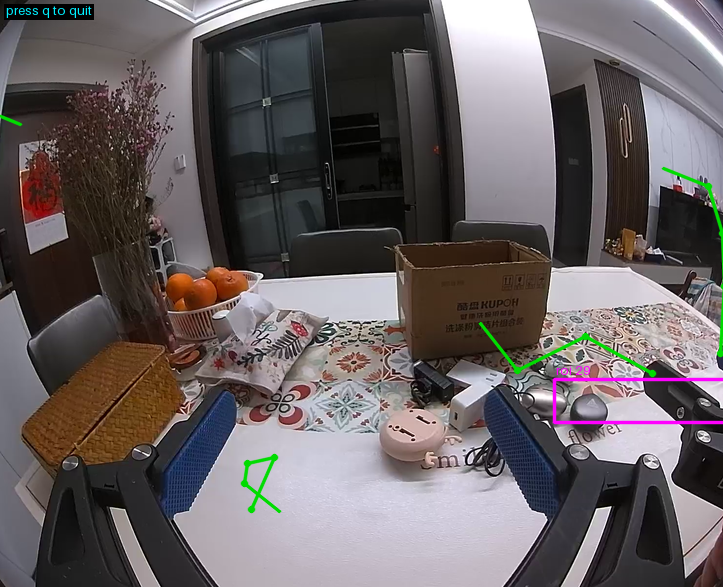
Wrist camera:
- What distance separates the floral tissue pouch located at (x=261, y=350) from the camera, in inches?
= 16.2
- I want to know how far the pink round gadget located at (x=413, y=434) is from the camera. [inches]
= 11.0
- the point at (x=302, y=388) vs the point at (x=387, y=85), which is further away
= point at (x=387, y=85)
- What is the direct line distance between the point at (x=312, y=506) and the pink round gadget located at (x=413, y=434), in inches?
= 5.0
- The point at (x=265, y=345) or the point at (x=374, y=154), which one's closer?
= point at (x=265, y=345)
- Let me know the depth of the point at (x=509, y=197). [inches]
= 58.9
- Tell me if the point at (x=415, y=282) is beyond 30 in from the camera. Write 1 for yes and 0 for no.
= 0
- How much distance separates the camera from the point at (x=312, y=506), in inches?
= 9.4
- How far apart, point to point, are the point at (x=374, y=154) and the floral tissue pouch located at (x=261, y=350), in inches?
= 133.9
